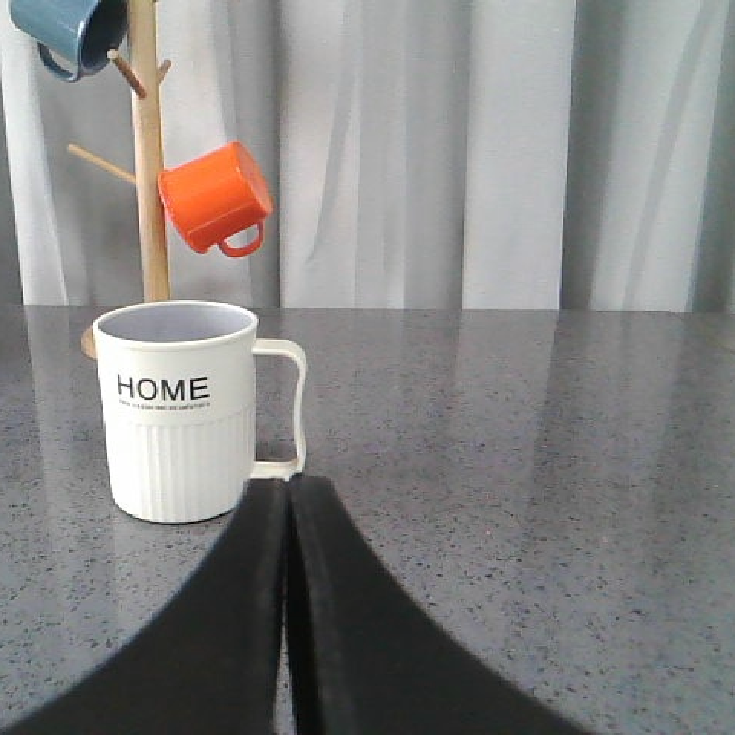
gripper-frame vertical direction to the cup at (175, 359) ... down
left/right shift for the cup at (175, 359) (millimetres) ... left 55
